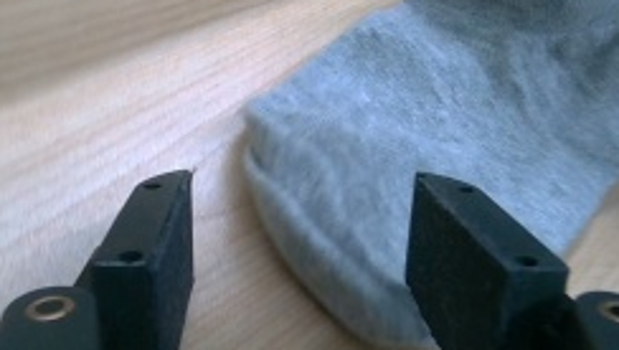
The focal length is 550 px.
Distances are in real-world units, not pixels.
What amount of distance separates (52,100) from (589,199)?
137mm

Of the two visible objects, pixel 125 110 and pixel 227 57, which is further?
pixel 227 57

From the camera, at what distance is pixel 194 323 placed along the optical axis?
107 millimetres

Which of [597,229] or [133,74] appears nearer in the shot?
[133,74]

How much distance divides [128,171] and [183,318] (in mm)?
38

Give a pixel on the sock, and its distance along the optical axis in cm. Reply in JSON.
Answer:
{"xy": [495, 97], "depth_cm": 15.4}

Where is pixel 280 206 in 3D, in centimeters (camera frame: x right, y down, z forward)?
(-0.6, 0.6, 10.8)

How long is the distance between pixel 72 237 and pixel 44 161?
0.064ft

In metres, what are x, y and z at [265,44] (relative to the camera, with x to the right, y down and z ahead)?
(-0.013, -0.037, 0.157)

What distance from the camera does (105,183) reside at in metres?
0.117

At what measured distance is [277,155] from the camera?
0.381 feet

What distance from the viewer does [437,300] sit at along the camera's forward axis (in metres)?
0.088

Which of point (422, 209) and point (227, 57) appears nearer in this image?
point (422, 209)

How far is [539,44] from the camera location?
150mm

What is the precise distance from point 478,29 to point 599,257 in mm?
68

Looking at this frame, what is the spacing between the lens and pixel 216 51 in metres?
0.149

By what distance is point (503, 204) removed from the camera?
0.136 m

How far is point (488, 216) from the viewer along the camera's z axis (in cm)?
8.3
